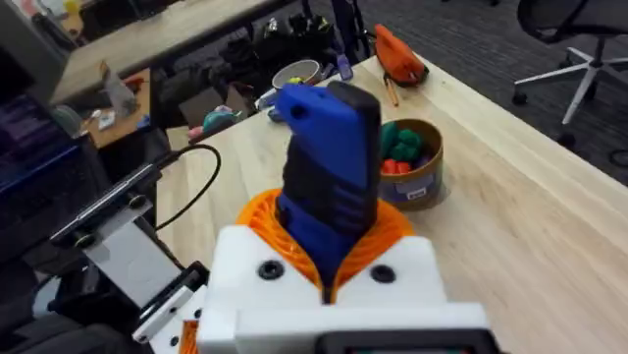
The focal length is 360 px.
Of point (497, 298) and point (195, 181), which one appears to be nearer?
point (497, 298)

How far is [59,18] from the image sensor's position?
4.074 metres

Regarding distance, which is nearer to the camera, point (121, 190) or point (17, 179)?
point (121, 190)

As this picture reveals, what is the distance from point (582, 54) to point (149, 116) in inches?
82.62

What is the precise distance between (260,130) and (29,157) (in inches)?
27.23

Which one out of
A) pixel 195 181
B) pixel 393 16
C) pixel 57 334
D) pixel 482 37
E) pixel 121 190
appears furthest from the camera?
pixel 393 16

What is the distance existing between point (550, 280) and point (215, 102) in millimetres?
1168

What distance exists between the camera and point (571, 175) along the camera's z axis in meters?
0.569

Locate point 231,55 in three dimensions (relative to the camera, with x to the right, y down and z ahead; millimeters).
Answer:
(-701, -932, 2888)

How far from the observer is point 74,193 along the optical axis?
1.005m

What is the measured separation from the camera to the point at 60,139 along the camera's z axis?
1.052 metres

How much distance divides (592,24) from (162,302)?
170.8 cm

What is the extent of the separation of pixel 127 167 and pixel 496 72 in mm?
2111

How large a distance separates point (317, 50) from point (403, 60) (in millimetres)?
2093

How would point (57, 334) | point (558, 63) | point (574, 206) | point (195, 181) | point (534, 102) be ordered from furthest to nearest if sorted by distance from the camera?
point (558, 63) → point (534, 102) → point (195, 181) → point (574, 206) → point (57, 334)

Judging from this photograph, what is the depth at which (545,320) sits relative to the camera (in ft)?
1.456

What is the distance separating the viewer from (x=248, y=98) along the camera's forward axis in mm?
1313

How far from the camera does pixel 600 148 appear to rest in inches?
61.83

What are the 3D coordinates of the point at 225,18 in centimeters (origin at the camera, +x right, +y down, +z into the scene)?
(-55.4, -91.2, 213.7)

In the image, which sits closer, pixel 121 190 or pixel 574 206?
pixel 121 190

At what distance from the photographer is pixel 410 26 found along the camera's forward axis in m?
2.945

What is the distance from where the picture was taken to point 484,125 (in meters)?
0.704

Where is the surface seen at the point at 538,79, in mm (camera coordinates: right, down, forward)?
(1115, -468, 1818)
